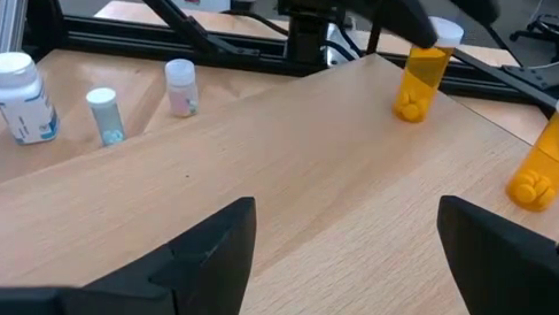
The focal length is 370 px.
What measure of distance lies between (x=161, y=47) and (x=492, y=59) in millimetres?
548

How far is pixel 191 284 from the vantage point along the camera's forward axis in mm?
65

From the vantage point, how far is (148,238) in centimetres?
16.2

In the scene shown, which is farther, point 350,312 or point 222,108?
point 222,108

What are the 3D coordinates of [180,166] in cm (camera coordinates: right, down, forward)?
(-5.0, 0.4, 19.3)

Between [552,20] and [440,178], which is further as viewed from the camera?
[552,20]

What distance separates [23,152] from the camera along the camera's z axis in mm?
397

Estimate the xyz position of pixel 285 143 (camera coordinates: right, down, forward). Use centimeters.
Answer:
(0.4, -0.8, 21.1)

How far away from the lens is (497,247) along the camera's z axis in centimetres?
7.3

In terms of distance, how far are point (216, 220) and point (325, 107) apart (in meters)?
0.163

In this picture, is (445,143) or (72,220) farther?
(445,143)

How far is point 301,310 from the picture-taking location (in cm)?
14.2

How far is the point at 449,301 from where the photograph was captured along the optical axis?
0.146 m

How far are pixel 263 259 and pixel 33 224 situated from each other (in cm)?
9.7

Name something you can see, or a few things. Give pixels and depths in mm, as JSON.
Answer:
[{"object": "white bottle", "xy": [16, 99], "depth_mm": 370}]

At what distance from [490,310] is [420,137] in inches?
6.25

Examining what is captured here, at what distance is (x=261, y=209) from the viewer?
0.176 meters

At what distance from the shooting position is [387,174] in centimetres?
19.8
